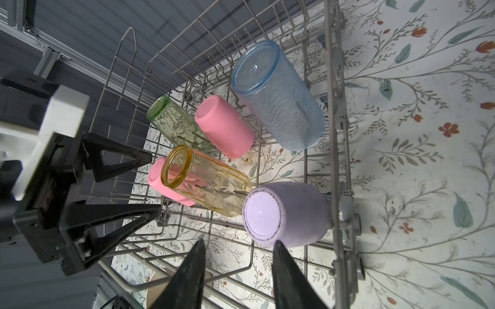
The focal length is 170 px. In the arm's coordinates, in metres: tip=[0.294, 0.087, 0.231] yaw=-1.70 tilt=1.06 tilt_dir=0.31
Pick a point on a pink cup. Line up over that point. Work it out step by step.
Pink cup: pixel (219, 120)
Where the gripper would land: (315, 242)
Offset right in the picture ≈ -0.104 m
Offset up in the picture ≈ 0.173 m
Picture right, in the arm's axes = (cos(yaw), sin(yaw)) = (cos(-1.70), sin(-1.70)) = (-0.129, -0.992)
Picture up, in the arm's axes = (-sin(yaw), cos(yaw)) = (0.992, -0.129)
Move = offset right × picture right + offset up × picture up = -0.104 × (-0.129, -0.992) + 0.173 × (0.992, -0.129) = (0.185, 0.081) m
New position = tip + move = (0.294, 0.087) + (0.185, 0.081) = (0.479, 0.168) m
Length of the move = √(0.185² + 0.081²) = 0.202 m
Lined up before moving (within 0.02 m)? 0.202 ≥ 0.02, so no
